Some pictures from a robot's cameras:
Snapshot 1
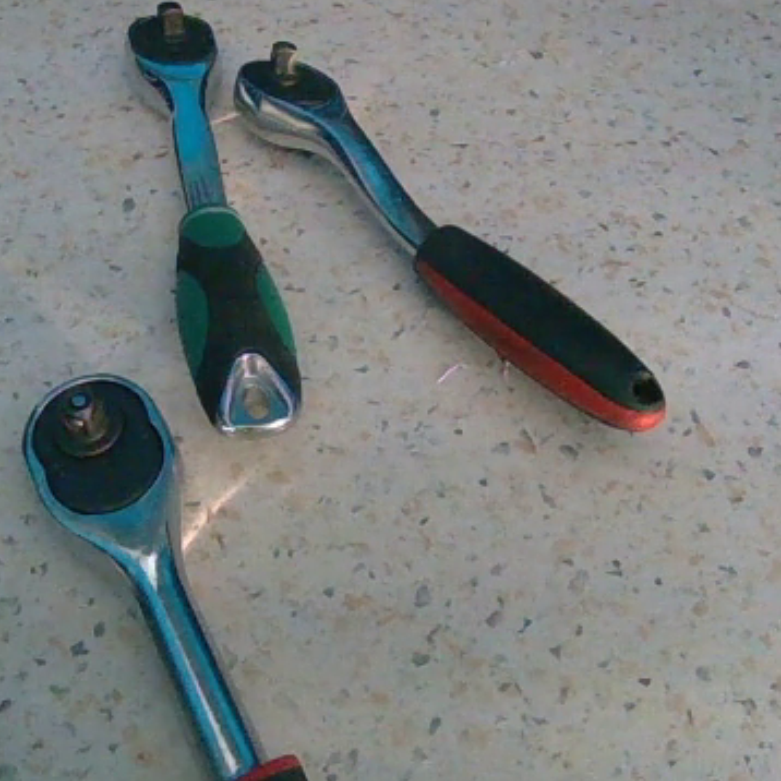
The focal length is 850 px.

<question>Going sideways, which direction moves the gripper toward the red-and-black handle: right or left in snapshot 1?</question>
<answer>right</answer>
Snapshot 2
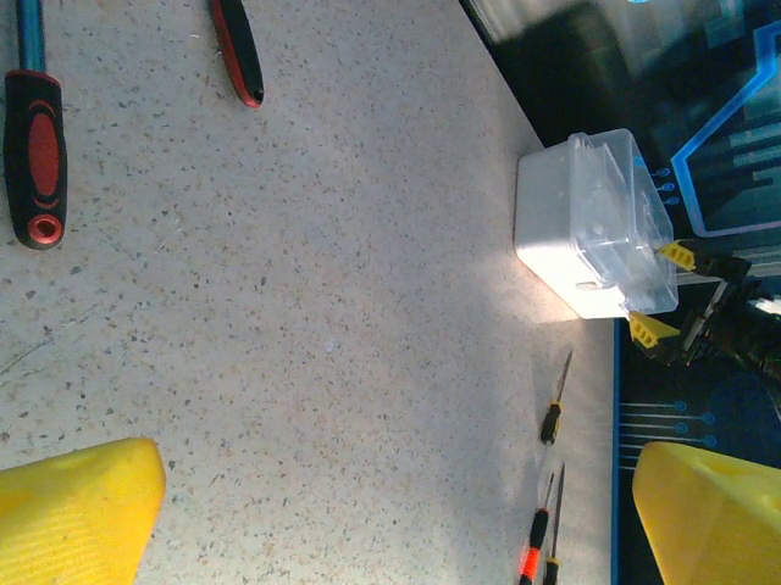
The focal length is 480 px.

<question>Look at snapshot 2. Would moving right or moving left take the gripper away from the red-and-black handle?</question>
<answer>right</answer>
